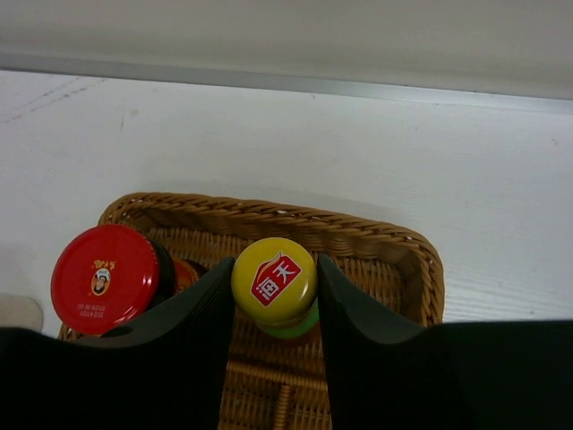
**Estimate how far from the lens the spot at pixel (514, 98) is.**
around 372 mm

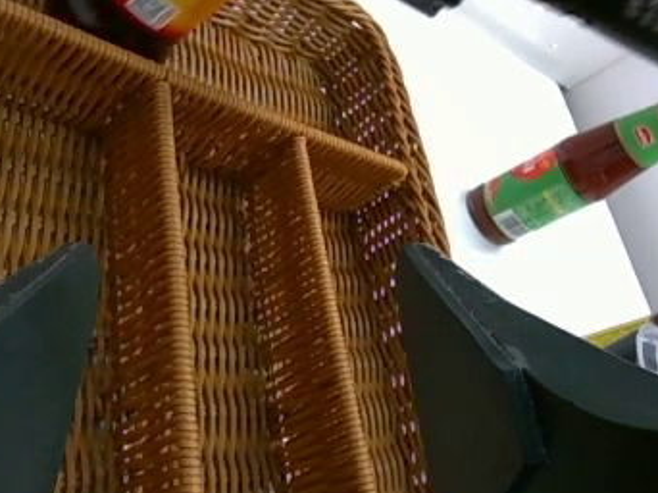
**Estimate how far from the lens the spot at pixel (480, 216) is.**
around 605 mm

